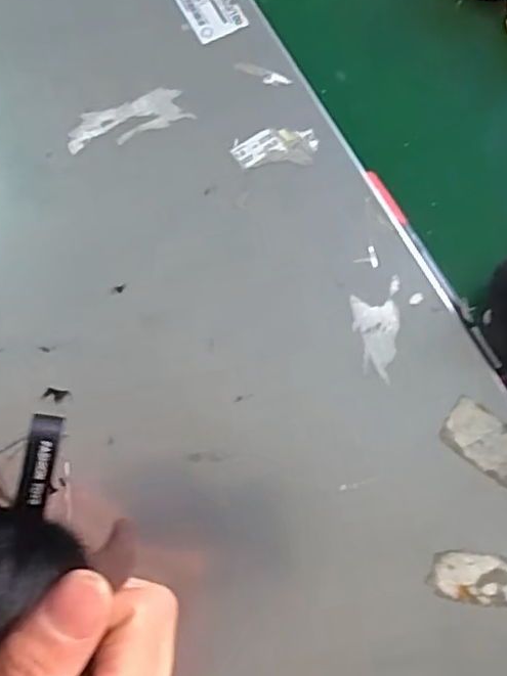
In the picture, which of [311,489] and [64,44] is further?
[64,44]

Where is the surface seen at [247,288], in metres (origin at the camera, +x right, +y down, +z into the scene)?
(-0.003, -0.026, 0.336)

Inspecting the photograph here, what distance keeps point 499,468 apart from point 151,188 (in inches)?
9.05

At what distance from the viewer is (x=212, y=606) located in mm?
300

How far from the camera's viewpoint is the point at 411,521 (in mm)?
309

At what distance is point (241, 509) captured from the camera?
311mm

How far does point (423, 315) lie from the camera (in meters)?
0.34

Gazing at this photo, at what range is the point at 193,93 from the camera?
1.208 feet

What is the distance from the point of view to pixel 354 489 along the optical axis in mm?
313

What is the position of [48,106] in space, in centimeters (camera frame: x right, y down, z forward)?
(-11.5, -13.0, 35.8)

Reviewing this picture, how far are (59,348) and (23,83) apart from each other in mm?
155

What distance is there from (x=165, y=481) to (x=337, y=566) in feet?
0.29

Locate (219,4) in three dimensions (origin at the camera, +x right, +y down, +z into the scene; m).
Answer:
(-0.020, -0.200, 0.381)

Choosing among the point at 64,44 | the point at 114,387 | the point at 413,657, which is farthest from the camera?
the point at 64,44

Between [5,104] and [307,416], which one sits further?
[5,104]

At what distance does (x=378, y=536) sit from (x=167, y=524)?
3.90 inches

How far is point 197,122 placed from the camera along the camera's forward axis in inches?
14.37

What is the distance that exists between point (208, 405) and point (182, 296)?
0.193ft

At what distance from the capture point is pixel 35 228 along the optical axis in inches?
13.69

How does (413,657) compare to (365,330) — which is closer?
(413,657)

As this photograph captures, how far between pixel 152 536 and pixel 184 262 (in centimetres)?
13.7

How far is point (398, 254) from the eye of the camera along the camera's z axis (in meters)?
0.34

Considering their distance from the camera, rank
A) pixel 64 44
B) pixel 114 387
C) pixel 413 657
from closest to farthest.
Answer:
pixel 413 657
pixel 114 387
pixel 64 44
